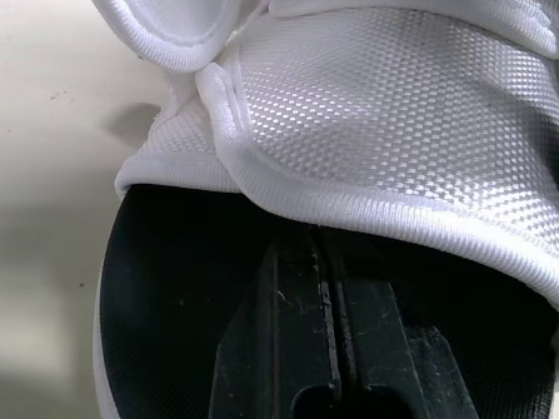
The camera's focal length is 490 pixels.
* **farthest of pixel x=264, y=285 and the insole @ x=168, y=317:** the insole @ x=168, y=317
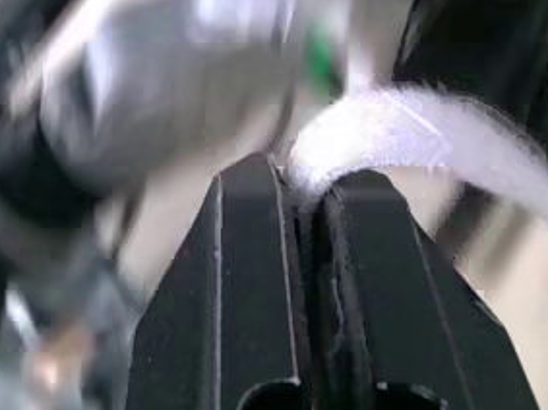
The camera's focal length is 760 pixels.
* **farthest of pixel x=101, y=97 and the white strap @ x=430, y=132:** pixel x=101, y=97
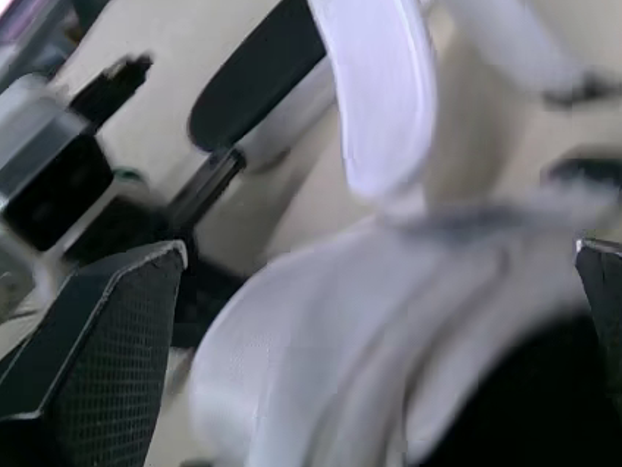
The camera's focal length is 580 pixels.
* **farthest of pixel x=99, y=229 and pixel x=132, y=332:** pixel x=99, y=229
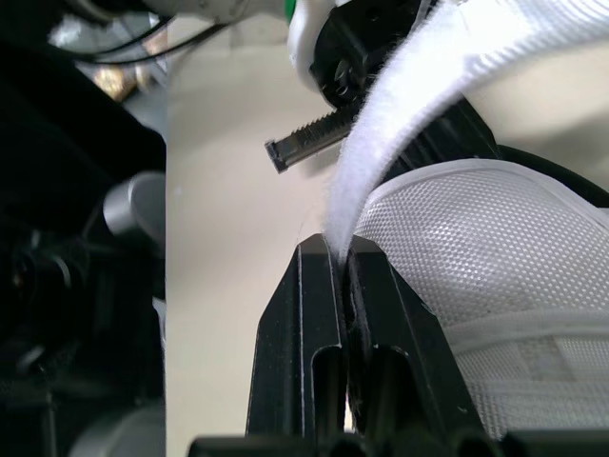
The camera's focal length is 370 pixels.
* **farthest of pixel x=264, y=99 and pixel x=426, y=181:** pixel x=264, y=99
